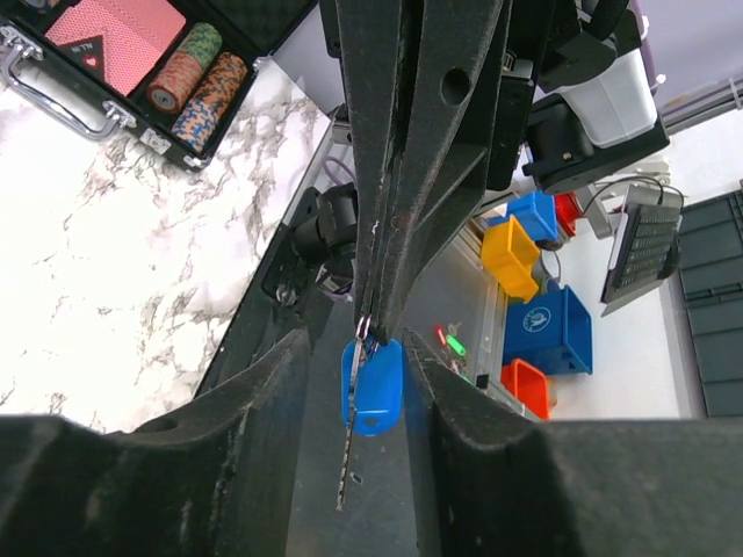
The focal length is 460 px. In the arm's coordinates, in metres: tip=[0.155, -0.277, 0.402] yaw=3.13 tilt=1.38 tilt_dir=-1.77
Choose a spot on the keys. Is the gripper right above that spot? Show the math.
Keys: pixel (374, 383)
Spot straight below the gripper: (355, 341)
Offset right in the picture ≈ 0.017 m
Offset up in the picture ≈ -0.010 m
Picture right, in the arm's axes = (cos(yaw), sin(yaw)) = (cos(3.13), sin(3.13)) = (-1.000, 0.012)
Picture up, in the arm's axes = (-sin(yaw), cos(yaw)) = (-0.012, -1.000)
Move = offset right * picture right + offset up * picture up = 0.017 * (-1.000, 0.012) + (-0.010) * (-0.012, -1.000) = (-0.017, 0.010) m
New position = tip + move = (0.155, -0.277) + (-0.017, 0.010) = (0.138, -0.267) m
Length of the move = sqrt((-0.017)^2 + 0.010^2) = 0.01972 m
Lined up (within 0.02 m)? 0.01972 < 0.02, so yes
